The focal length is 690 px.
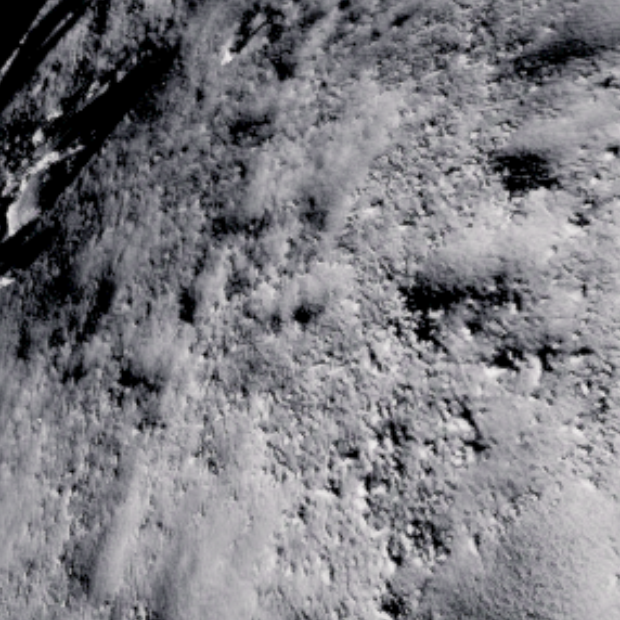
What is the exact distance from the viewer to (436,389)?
4.37 m

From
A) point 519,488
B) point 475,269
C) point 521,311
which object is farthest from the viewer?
point 475,269

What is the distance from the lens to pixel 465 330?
4.48 m

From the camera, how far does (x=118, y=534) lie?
20.2 ft

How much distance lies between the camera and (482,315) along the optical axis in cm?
444

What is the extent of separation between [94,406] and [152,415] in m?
1.31

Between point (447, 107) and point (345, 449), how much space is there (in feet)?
10.4

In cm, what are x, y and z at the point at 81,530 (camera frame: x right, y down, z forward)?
(-227, 215, 666)

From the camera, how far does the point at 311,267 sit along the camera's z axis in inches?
248

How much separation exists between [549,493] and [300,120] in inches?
239

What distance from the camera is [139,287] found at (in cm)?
894

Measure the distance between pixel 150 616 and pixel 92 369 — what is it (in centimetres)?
404

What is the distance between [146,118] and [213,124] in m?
2.99

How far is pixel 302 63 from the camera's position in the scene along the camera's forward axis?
9.67 metres

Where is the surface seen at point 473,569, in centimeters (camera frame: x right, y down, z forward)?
(74, 121, 354)

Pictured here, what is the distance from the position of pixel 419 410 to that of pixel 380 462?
0.39 m

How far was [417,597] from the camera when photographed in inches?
144

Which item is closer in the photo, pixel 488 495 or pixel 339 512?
pixel 488 495

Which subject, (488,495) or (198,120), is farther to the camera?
(198,120)

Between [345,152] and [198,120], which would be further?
[198,120]

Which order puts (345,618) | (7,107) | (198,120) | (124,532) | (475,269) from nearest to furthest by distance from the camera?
1. (345,618)
2. (475,269)
3. (124,532)
4. (198,120)
5. (7,107)

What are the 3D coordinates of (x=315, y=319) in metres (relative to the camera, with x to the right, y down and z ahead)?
(0.01, 0.06, 5.76)

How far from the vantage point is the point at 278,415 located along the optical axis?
213 inches
